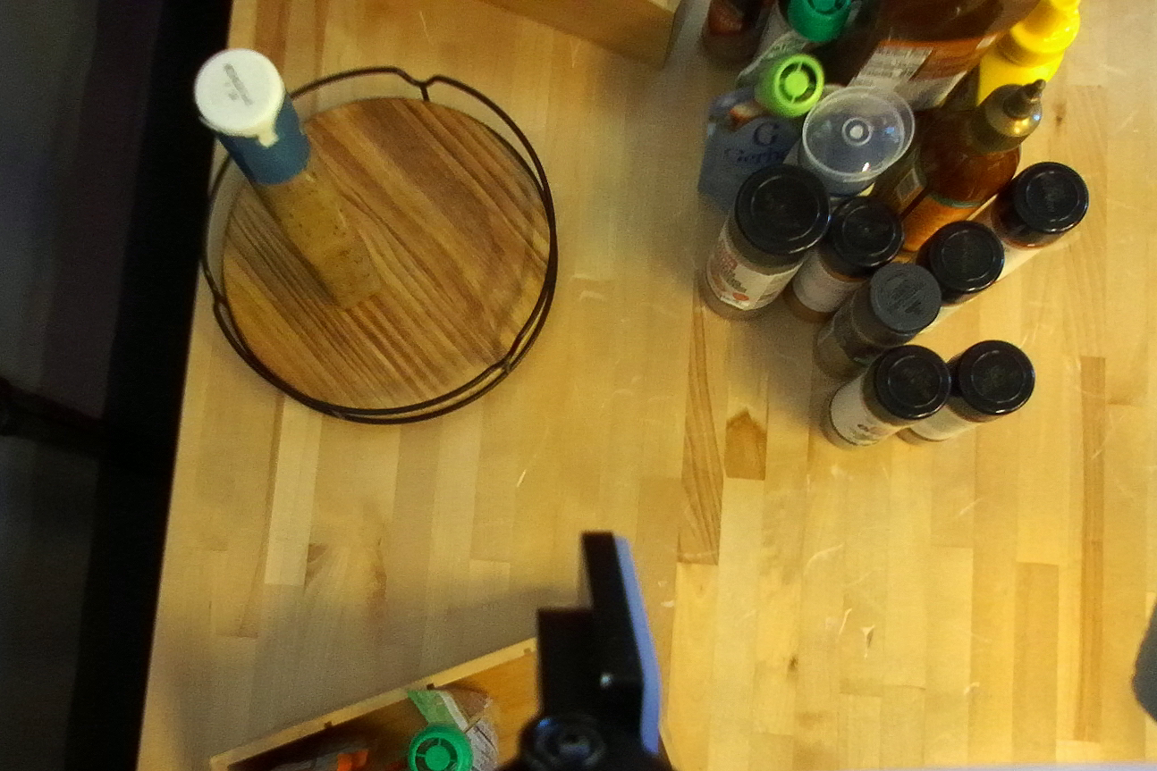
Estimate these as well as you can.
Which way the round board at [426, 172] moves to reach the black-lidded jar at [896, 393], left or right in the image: right.
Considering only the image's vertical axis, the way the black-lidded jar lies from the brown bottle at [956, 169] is down.
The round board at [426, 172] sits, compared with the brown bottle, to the left in the photo.
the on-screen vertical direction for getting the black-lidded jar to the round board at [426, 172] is up
